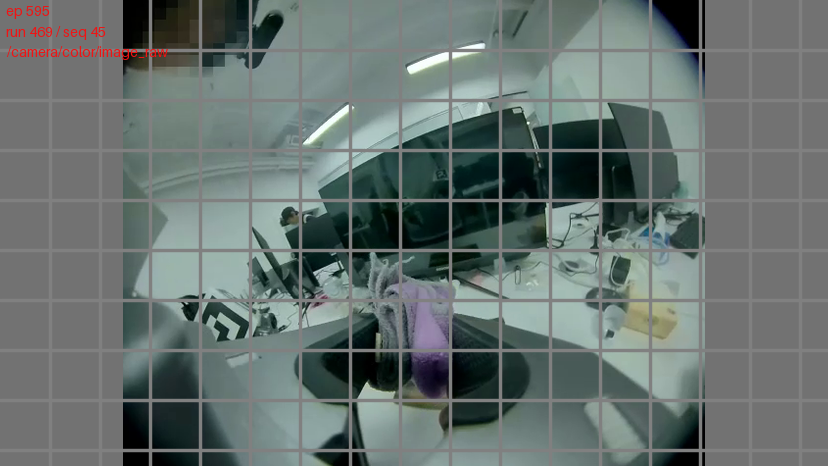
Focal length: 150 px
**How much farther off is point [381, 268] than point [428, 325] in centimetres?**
roughly 2.4 centimeters

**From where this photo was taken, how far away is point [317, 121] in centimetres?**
roughly 237.2 centimeters

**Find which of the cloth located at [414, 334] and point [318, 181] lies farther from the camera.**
point [318, 181]

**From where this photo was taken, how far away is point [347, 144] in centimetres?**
roughly 288.4 centimeters

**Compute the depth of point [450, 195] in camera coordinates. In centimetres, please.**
roughly 36.4 centimeters

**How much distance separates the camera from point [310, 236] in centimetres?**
roughly 98.6 centimeters

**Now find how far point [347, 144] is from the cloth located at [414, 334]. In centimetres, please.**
roughly 377.0 centimeters

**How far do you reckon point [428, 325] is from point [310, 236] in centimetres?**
roughly 120.3 centimeters

